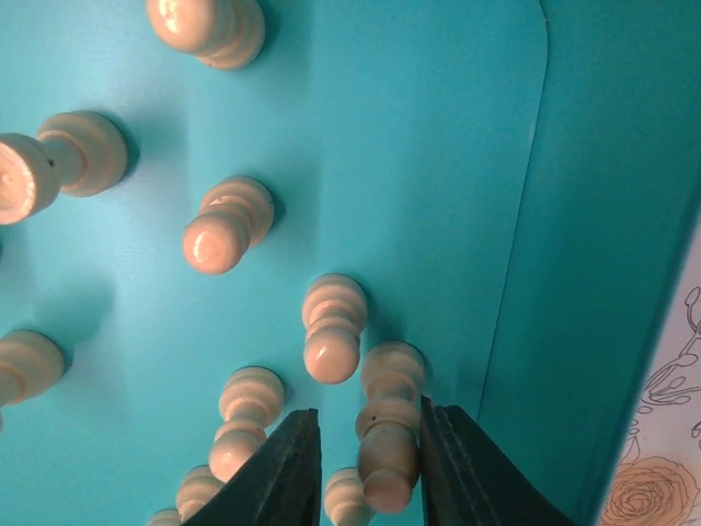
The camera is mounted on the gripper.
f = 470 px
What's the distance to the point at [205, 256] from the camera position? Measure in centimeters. 8.3 cm
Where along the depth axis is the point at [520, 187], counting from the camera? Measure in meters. 0.105 m
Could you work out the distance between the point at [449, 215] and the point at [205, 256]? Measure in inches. 2.2 in
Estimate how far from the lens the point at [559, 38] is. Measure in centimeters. 9.0 cm
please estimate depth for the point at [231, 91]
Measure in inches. 3.9 in
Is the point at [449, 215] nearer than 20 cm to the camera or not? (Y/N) Y
